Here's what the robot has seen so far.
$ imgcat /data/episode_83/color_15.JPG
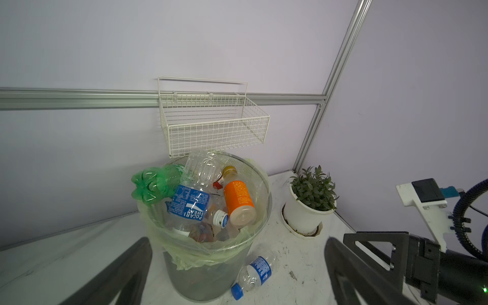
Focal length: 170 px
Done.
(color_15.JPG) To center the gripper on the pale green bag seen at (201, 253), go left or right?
left

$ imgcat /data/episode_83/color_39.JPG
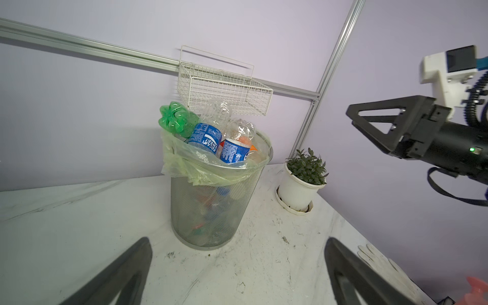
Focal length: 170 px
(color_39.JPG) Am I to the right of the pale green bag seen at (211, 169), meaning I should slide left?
yep

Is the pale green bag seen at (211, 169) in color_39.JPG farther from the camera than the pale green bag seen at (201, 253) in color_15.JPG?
yep

